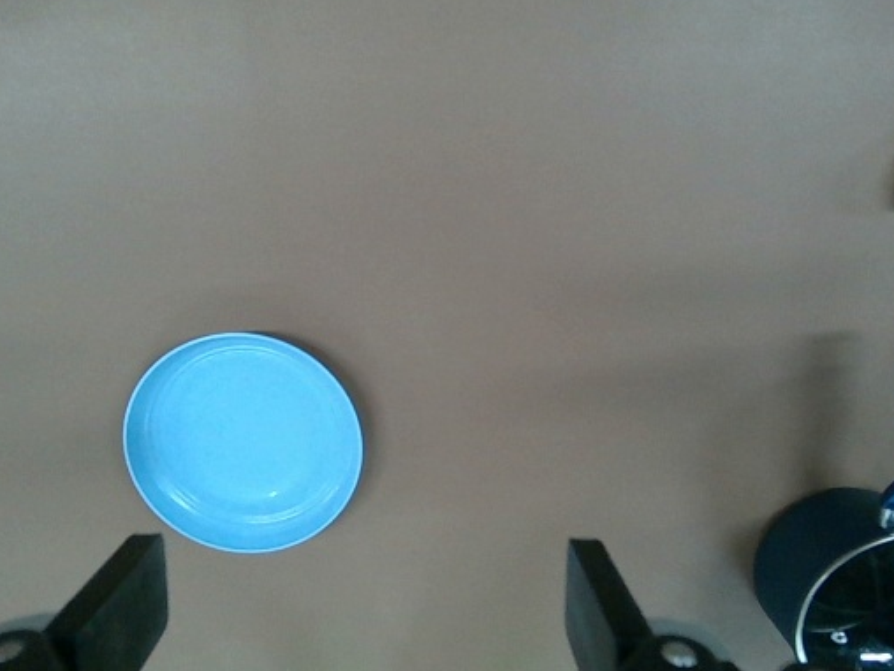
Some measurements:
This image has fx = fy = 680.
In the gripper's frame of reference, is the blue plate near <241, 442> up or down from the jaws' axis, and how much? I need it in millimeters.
Down: 105 millimeters
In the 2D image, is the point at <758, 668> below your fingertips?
Yes
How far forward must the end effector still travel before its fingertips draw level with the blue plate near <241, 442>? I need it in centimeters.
Approximately 41.2 centimeters
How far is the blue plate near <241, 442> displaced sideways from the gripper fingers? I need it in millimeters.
Left: 136 millimeters
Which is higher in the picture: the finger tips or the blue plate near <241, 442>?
The blue plate near <241, 442>
